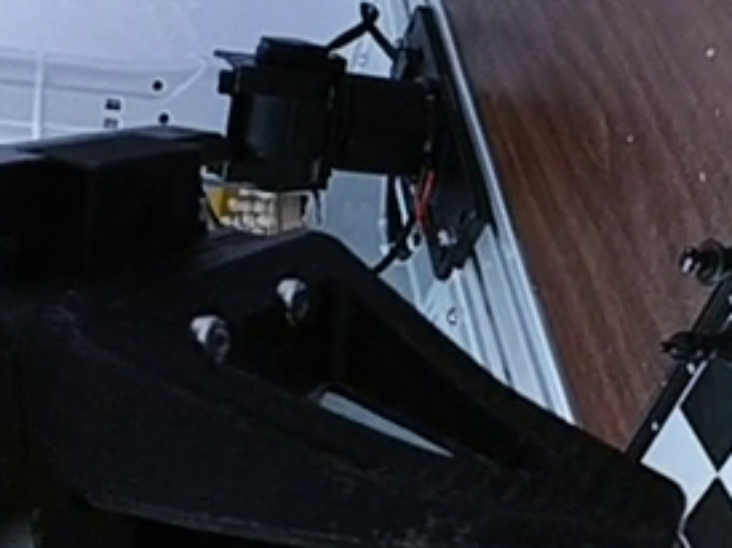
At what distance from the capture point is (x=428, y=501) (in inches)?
3.99

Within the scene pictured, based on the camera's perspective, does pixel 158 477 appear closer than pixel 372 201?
Yes

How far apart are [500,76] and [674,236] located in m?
0.199

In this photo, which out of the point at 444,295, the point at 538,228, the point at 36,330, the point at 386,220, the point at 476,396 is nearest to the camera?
the point at 36,330

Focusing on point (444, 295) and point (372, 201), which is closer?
point (444, 295)

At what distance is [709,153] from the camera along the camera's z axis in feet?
1.048

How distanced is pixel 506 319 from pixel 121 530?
36.8 cm

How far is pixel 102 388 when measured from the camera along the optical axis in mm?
103

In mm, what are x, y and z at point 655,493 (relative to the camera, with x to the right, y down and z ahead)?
(36, 29, 110)

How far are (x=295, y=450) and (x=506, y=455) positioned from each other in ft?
0.116

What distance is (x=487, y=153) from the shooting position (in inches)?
20.34

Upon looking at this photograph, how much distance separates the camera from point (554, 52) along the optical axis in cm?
44.4

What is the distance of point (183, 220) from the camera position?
0.501ft

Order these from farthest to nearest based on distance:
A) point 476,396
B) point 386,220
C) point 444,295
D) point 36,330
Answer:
point 386,220, point 444,295, point 476,396, point 36,330

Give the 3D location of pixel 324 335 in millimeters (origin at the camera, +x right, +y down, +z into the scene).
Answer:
(-7, 10, 142)

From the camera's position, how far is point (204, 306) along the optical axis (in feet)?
0.402

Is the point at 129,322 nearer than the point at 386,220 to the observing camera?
Yes

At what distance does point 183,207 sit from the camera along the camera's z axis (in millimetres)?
152

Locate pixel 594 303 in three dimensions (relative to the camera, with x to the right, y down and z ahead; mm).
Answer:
(101, 14, 396)

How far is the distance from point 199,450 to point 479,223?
419mm

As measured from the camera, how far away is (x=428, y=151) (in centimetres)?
56.7

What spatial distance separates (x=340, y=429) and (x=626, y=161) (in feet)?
0.984

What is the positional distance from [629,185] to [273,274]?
0.882 ft
